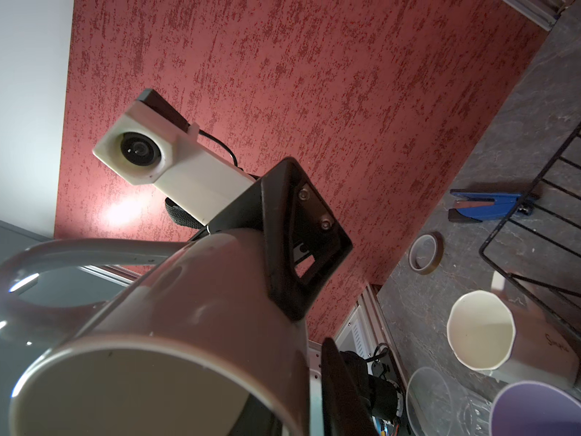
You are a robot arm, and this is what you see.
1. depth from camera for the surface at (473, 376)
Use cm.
37.2 cm
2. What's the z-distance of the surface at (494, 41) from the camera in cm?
52.3 cm
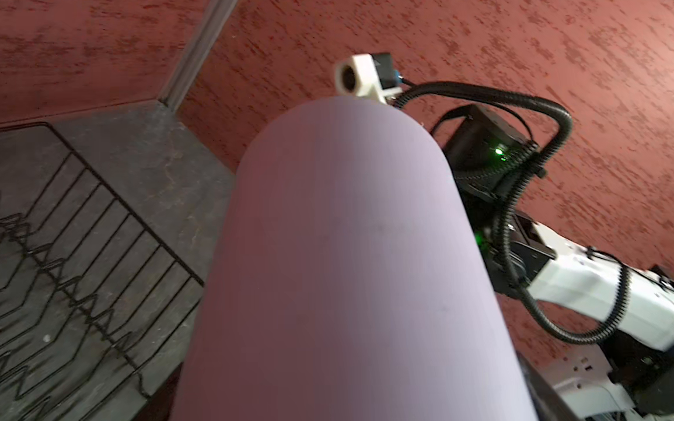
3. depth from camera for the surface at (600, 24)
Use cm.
61.0 cm
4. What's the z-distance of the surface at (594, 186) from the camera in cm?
70.1 cm
